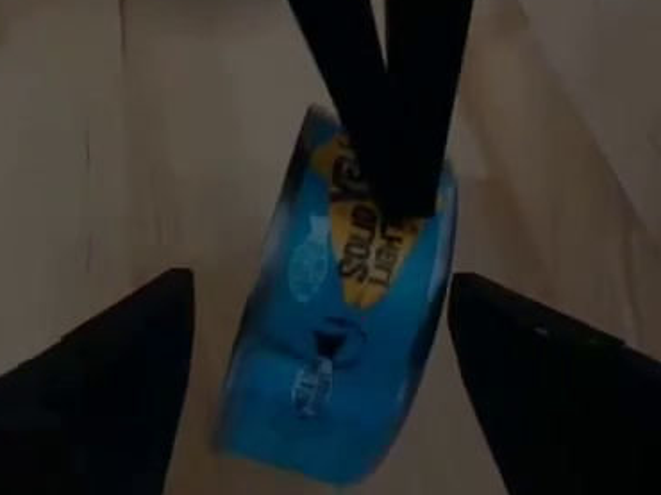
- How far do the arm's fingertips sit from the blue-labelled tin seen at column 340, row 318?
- Approximately 1.0 centimeters.
